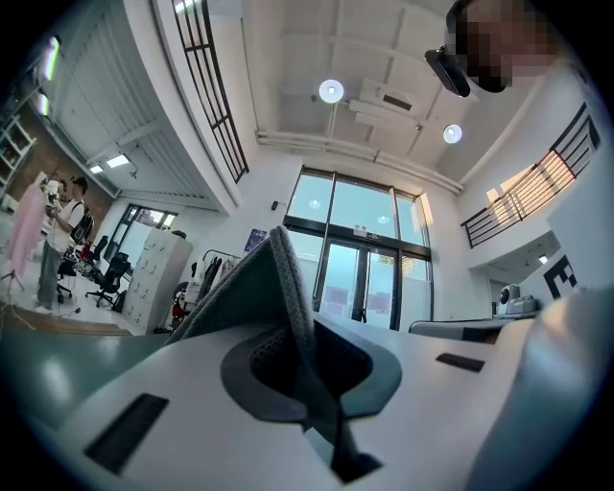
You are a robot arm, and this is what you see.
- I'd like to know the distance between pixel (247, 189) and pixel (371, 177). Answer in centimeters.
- Estimated: 333.5 centimeters.
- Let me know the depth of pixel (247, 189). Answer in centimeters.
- Maybe 305.4 centimeters.
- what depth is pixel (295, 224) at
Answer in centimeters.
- Around 304.5 centimeters.
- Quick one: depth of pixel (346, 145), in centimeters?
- I'd say 324.1 centimeters.
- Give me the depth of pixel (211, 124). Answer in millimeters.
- Estimated at 1722 millimeters.
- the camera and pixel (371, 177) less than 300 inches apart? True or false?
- true
